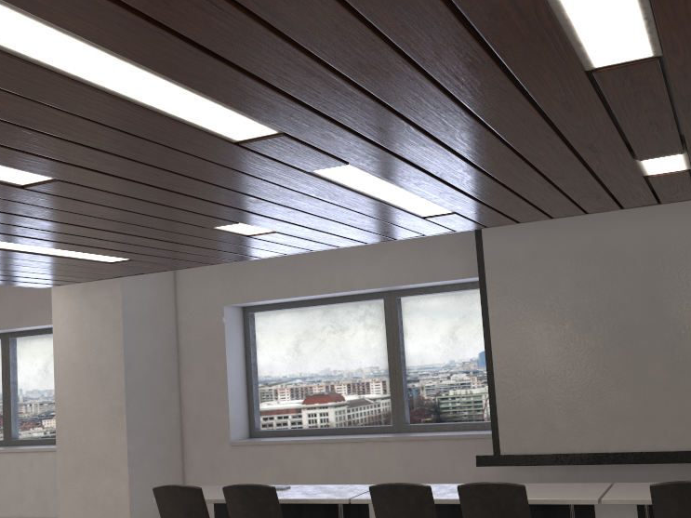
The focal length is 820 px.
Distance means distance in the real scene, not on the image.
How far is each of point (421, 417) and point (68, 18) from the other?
6.62 metres

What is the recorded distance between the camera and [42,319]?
9.79 m

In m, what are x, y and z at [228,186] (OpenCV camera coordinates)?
(-0.54, -0.33, 3.84)

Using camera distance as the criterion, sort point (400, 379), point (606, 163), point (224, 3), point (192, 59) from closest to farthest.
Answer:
point (224, 3) → point (192, 59) → point (606, 163) → point (400, 379)

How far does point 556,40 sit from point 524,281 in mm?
4556

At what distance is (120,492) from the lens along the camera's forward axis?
8.00m

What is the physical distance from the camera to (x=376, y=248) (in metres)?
8.02

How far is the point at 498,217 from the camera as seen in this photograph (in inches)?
202

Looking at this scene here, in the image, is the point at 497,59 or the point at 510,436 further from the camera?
the point at 510,436

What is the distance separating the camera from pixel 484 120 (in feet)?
10.0

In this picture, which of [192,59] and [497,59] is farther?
[497,59]

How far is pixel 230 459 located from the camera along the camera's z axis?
8.51 metres

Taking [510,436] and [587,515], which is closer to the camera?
[587,515]

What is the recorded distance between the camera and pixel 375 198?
4.38 metres

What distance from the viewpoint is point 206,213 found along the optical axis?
4.43 meters

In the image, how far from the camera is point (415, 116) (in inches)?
116

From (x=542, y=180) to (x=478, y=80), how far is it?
166 cm

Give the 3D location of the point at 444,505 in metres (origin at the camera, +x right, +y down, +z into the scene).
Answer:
(0.65, 1.63, 5.41)

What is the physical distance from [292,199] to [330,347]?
14.9 feet

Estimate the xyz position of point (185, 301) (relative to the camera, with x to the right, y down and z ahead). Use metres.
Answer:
(-1.72, 0.46, 8.93)

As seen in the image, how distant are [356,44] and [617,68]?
2.89ft

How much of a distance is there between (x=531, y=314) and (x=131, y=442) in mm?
4094

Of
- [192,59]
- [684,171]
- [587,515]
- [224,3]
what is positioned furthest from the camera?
[587,515]
